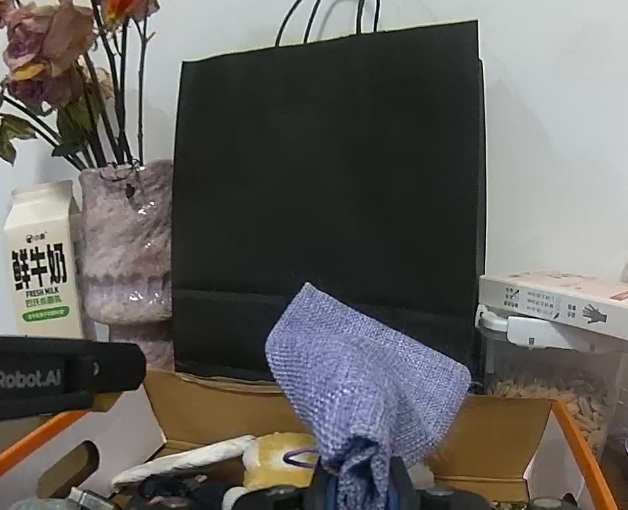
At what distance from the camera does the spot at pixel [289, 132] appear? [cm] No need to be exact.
36 cm.
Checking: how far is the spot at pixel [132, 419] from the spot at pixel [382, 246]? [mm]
231 mm.
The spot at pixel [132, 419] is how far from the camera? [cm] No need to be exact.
35 cm.
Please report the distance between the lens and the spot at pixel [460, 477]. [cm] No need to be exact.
32 cm.
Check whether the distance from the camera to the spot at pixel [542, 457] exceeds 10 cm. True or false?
True.
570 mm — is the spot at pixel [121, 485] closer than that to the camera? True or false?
True.
